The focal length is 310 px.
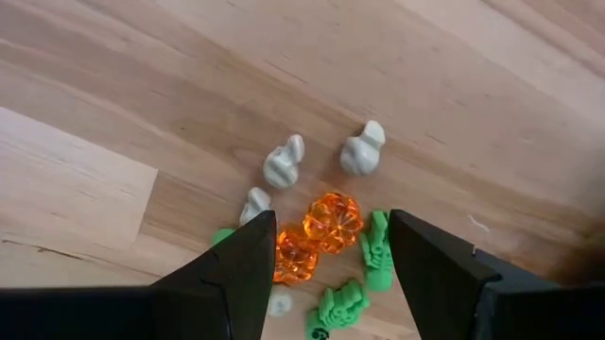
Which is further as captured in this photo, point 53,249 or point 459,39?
point 53,249

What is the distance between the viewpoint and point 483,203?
0.121 metres

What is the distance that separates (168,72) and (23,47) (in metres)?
0.046

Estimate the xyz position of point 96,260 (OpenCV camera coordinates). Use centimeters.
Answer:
(-9.1, 3.9, 13.1)

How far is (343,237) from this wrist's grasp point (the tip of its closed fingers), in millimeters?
10

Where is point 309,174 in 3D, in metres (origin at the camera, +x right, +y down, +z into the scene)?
(0.000, 0.002, 0.115)

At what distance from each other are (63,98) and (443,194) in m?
0.141

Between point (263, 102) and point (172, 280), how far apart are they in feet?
0.210

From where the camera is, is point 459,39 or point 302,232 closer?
point 459,39

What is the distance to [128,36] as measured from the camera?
0.095 meters

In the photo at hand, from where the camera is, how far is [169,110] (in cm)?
10.5

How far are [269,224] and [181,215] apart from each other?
50 mm

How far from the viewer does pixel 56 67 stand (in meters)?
0.099

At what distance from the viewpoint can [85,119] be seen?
10.6 centimetres

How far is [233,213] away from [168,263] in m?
0.040

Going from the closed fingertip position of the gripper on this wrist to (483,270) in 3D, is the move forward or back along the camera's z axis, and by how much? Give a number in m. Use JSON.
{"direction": "back", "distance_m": 0.046}

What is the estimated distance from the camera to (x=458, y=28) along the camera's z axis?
95 millimetres

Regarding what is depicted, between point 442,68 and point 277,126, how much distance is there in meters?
0.058

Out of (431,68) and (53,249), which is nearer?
(431,68)

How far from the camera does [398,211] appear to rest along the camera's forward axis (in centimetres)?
10.3

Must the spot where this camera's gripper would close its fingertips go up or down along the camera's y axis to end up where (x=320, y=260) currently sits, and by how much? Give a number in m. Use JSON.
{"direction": "down", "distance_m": 0.021}

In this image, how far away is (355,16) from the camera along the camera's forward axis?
9.4cm

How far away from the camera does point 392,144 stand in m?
0.111

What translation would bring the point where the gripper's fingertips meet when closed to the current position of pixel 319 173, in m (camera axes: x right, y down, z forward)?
(-0.006, -0.017, 0.006)

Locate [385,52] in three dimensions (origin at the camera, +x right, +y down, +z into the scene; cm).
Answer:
(2.5, -3.8, 9.8)
